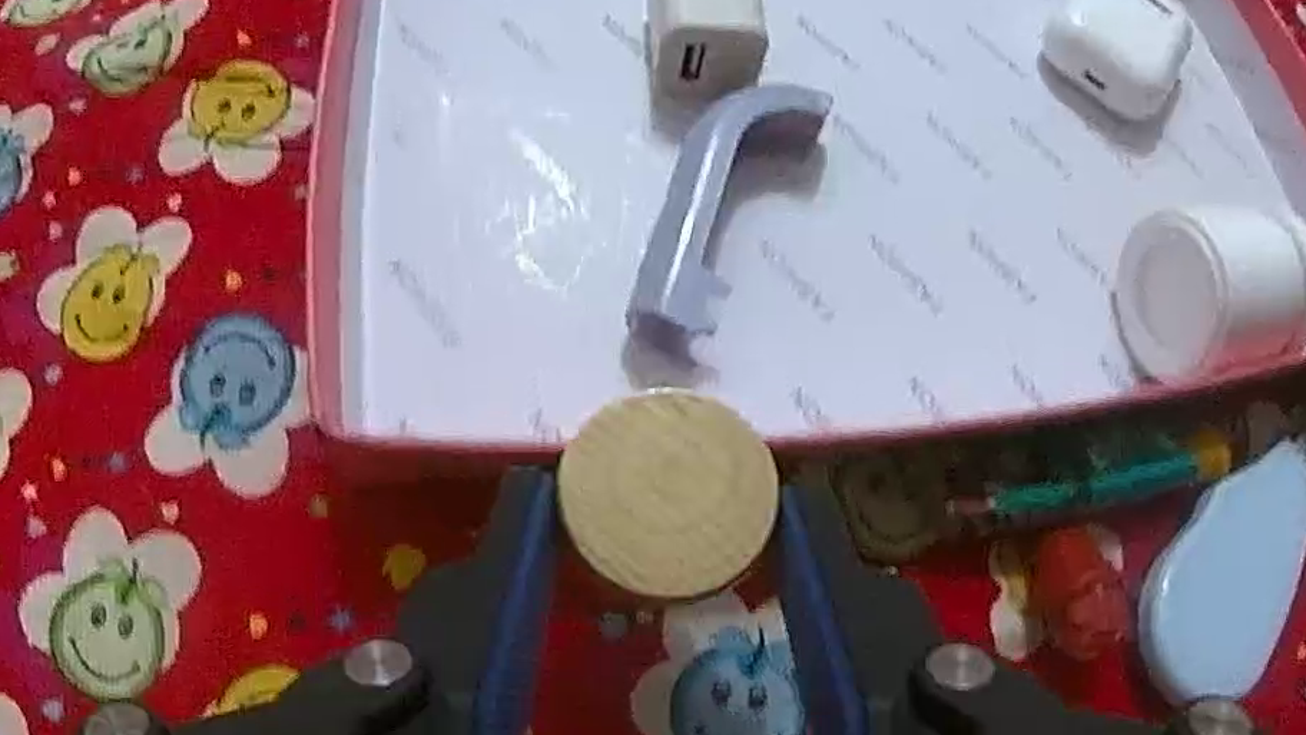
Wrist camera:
Looking at the picture, what's the actual width of the round wooden disc?
Answer:
roughly 1.2 inches
What's the as-the-crow-flies distance from the white charger seen at (705, 16) to the white earbud case seen at (1117, 40)?
Answer:
roughly 4.8 inches
Which of the white jar or the white charger is the shorter distance from the camera?
Answer:
the white jar
Which of the round wooden disc and the red tray is at the front, depth-wise?
Answer:
the round wooden disc
